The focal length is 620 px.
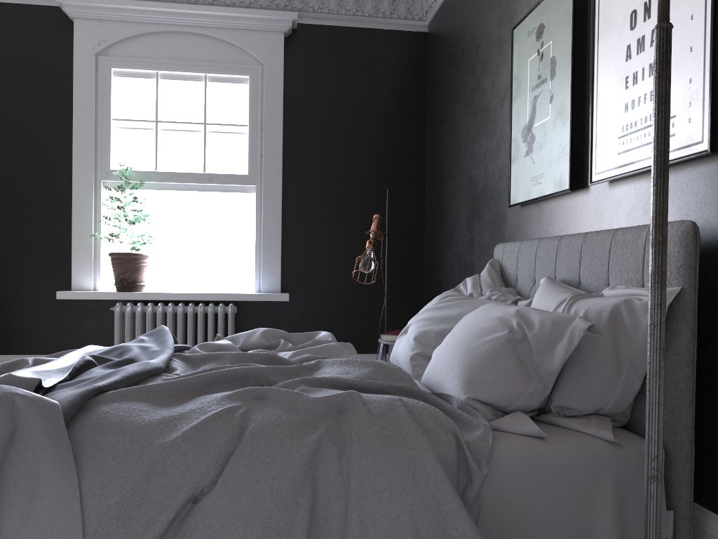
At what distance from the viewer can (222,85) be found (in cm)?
571

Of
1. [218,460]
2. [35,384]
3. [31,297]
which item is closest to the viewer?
[218,460]

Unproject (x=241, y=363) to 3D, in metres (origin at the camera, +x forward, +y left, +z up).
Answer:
(2.71, 0.51, -0.36)

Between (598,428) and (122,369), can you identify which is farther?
(122,369)

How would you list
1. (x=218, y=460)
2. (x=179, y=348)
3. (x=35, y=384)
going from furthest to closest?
(x=179, y=348), (x=35, y=384), (x=218, y=460)

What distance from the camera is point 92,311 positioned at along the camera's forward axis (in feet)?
18.6

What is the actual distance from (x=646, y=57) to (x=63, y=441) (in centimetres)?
242

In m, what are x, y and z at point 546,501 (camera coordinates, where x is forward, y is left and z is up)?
(1.95, -0.59, -0.69)

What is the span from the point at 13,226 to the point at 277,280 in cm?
239

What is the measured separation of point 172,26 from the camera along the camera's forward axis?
18.3ft

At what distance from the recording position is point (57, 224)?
5.62 meters

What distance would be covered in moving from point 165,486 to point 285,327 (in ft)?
13.7

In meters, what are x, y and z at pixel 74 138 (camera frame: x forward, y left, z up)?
(5.49, 2.51, 1.27)

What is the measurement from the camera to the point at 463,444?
75.4 inches

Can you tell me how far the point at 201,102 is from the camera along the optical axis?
5.69 meters

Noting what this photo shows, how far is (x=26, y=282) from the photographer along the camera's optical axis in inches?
220

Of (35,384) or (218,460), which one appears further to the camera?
(35,384)

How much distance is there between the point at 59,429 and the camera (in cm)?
174

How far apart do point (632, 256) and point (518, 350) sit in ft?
1.80

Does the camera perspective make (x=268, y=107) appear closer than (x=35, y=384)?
No

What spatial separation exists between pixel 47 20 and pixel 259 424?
5.24 metres

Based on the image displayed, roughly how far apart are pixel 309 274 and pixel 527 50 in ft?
10.0

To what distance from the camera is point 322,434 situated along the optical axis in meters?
1.88
